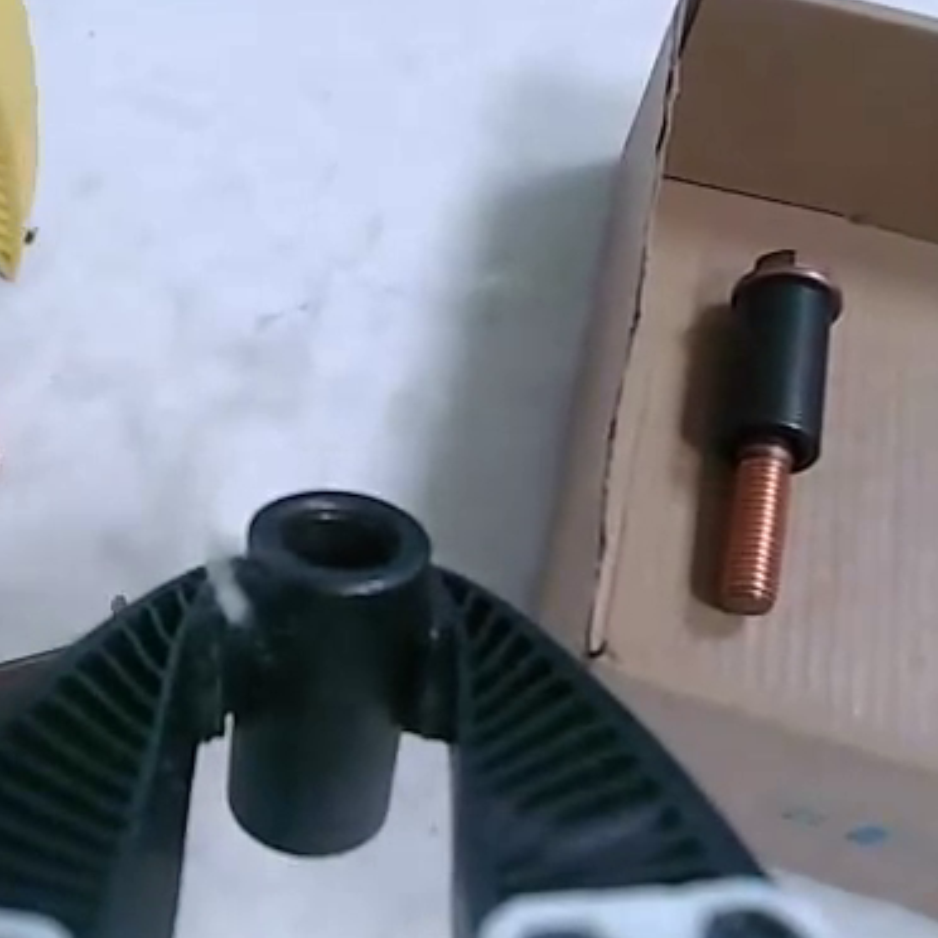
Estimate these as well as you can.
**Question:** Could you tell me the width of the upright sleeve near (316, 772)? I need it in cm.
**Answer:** Around 2.1 cm across.

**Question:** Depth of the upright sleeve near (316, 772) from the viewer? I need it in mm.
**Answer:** About 124 mm from the camera.

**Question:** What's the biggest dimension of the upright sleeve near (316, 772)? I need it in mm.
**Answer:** Roughly 41 mm at its longest.

